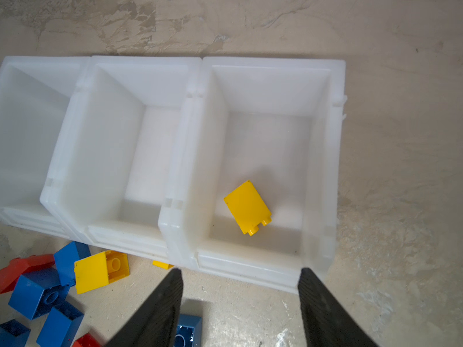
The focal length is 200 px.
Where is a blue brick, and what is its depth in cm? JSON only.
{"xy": [63, 321], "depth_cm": 22.2}
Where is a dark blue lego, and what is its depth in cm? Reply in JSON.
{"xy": [38, 293], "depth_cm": 21.6}
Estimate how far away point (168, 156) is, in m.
0.248
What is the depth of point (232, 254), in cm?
17.8
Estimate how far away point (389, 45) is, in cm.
23.1
